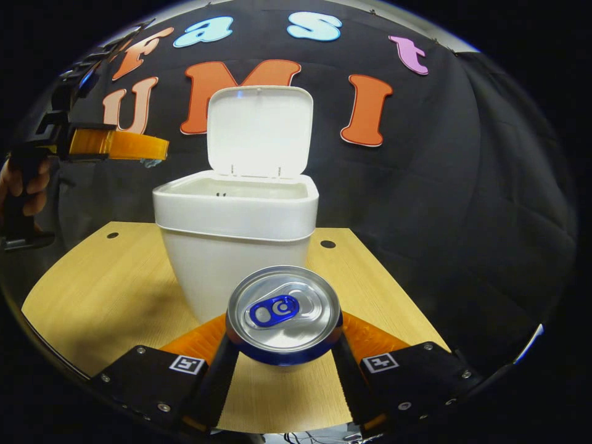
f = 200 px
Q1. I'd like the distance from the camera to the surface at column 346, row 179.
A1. 64.2 cm.

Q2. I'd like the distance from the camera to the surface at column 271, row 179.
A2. 34.6 cm.

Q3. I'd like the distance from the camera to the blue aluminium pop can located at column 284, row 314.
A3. 9.2 cm.

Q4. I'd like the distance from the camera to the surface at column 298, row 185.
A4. 33.2 cm.

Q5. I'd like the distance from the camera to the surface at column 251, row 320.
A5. 9.1 cm.

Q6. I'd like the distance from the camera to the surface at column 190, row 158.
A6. 54.2 cm.

